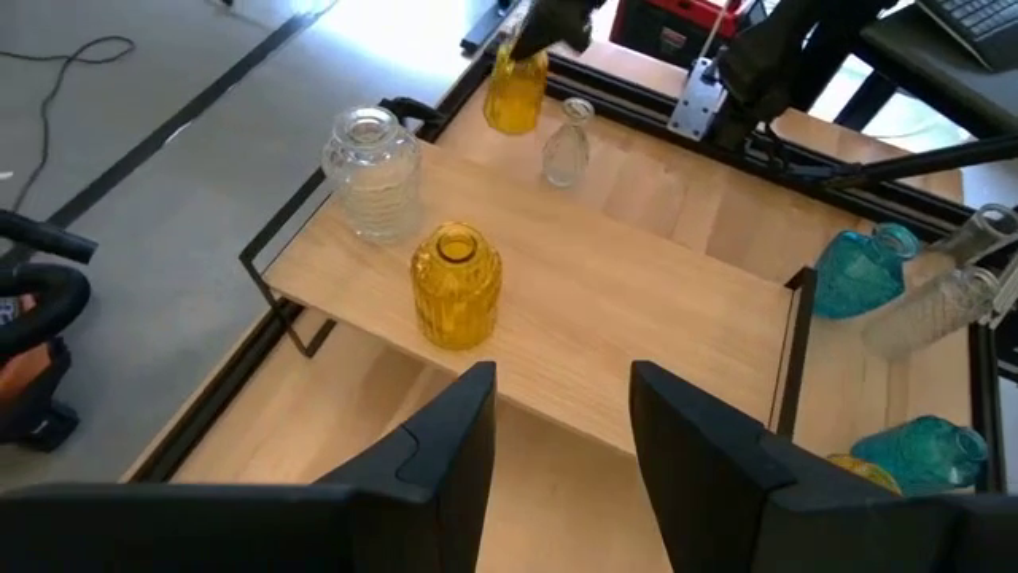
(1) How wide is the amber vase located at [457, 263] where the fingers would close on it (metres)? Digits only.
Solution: 0.056
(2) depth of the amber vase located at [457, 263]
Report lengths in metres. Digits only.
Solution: 0.323
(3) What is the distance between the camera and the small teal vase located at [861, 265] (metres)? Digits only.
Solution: 0.538
